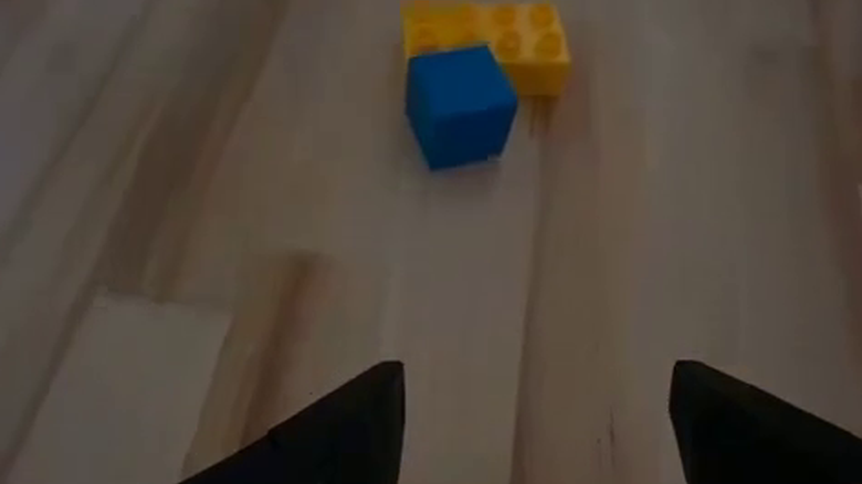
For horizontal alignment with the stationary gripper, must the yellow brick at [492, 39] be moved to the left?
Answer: nope
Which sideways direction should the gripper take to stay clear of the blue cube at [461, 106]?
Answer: right
